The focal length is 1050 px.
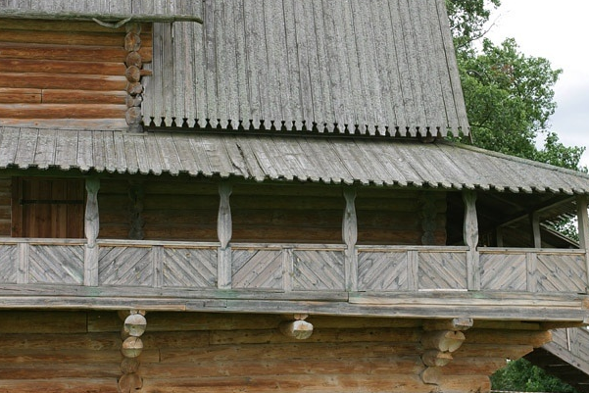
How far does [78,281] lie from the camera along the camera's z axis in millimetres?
14860

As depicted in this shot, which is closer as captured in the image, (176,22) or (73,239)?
(73,239)

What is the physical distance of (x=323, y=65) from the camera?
1846 centimetres

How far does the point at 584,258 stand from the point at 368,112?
4.26 metres

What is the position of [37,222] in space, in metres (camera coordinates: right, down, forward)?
(-4.05, 0.42, 16.55)

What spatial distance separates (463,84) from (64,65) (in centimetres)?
1242

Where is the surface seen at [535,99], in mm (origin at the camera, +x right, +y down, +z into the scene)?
(6509, -2621, 28584)

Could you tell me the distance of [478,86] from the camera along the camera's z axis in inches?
1043

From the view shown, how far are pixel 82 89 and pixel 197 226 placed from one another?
9.36 feet

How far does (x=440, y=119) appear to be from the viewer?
1800cm

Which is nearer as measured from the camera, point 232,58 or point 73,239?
point 73,239

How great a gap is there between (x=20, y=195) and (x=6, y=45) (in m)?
2.38

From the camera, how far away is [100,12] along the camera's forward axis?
16533 millimetres

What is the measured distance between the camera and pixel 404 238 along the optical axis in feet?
58.5

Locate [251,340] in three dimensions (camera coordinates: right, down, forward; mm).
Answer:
(-682, 2278, 16688)

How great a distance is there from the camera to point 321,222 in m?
17.5

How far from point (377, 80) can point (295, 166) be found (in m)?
3.42

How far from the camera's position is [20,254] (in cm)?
1469

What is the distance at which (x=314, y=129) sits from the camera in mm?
17577

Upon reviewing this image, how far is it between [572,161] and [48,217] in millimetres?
16293
